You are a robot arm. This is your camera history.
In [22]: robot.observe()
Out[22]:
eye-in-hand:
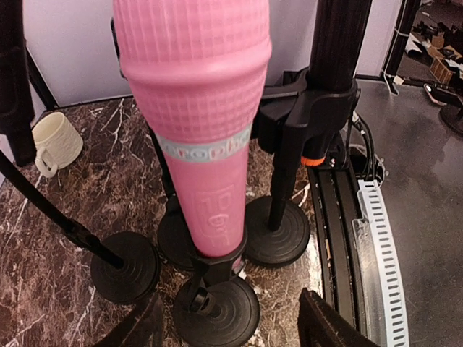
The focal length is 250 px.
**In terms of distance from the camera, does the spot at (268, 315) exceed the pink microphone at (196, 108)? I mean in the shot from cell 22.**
Yes

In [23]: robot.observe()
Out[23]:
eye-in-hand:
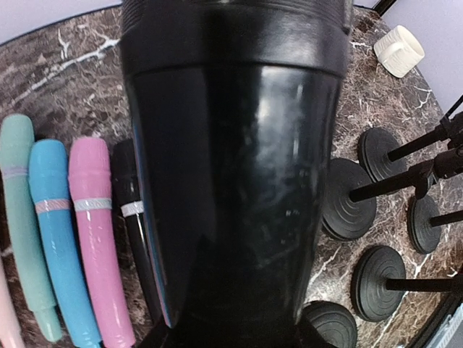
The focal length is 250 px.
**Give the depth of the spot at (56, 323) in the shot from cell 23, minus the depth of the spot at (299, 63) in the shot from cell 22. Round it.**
-16 in

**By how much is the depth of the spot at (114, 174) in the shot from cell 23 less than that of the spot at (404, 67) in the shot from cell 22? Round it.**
71 in

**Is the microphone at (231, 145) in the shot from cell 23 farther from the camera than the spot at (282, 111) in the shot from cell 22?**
No

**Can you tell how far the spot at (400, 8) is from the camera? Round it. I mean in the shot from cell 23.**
Roughly 21 in

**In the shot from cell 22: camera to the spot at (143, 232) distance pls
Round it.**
Roughly 14 in

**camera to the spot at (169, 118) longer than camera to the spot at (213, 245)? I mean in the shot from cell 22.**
No

